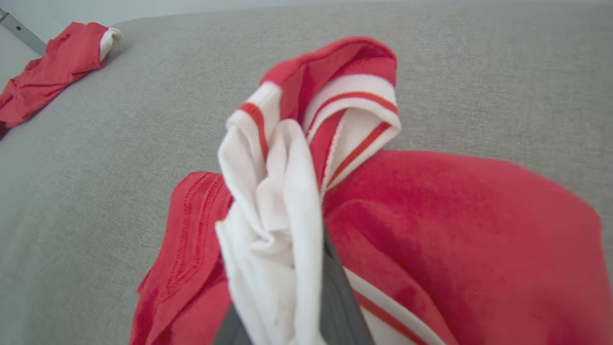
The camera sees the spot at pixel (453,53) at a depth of 21 cm.
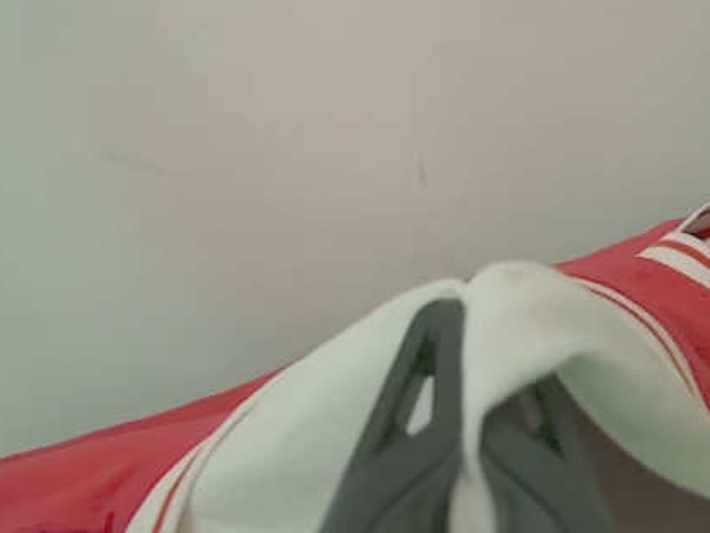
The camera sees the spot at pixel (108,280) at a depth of 60 cm.
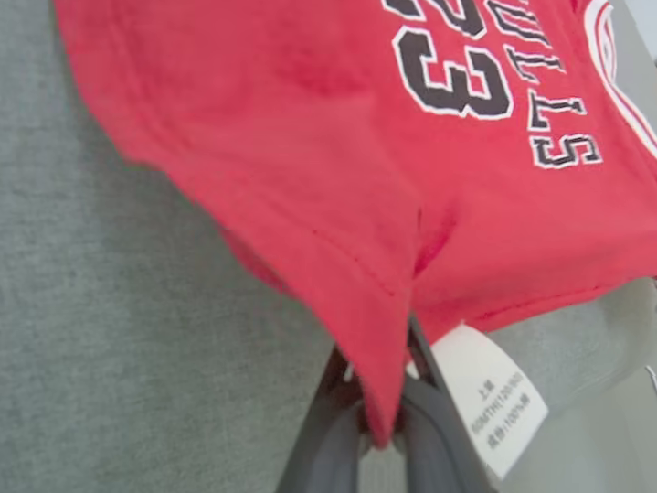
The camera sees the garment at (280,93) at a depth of 16 cm.
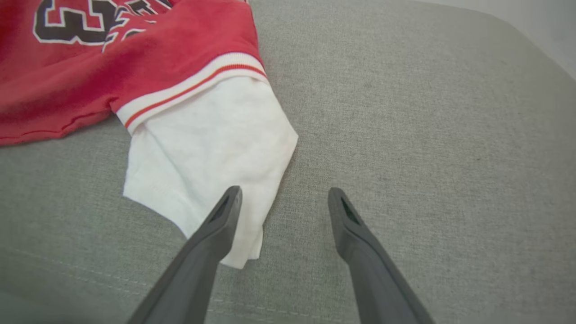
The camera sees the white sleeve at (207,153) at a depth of 12 cm.
